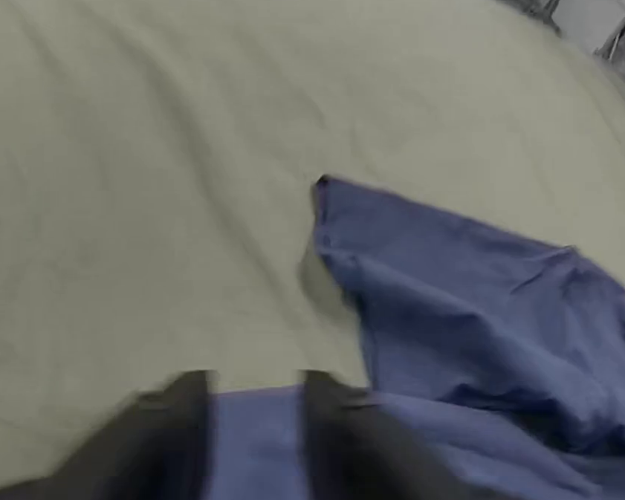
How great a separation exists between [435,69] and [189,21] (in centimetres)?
26.2

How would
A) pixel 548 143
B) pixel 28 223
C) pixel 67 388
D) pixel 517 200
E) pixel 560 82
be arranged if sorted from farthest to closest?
pixel 560 82 > pixel 548 143 > pixel 517 200 > pixel 28 223 > pixel 67 388

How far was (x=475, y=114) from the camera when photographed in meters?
0.39

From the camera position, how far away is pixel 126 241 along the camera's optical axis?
194mm

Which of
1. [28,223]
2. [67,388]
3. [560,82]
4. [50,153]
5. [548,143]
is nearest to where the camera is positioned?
[67,388]

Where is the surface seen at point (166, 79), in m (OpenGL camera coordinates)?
(-0.101, 0.119, -0.265)

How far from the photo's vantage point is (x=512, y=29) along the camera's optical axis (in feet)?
2.10

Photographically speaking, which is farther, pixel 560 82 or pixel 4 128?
pixel 560 82

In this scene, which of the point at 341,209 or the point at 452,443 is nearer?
the point at 452,443

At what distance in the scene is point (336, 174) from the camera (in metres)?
0.27

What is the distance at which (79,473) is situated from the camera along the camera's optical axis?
62 millimetres

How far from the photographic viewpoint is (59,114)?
217mm

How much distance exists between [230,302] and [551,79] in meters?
0.62

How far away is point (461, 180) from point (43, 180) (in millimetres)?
291

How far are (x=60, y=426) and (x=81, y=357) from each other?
32mm

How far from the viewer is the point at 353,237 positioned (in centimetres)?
24.3

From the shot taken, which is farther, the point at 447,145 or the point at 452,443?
the point at 447,145

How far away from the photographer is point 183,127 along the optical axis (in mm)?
246

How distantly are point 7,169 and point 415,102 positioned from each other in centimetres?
32.6

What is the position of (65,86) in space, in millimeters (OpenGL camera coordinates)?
(-162, 105, -229)

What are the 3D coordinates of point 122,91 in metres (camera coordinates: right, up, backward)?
(-0.125, 0.104, -0.245)

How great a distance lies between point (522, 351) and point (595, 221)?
271mm

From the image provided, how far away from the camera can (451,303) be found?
20.8 centimetres
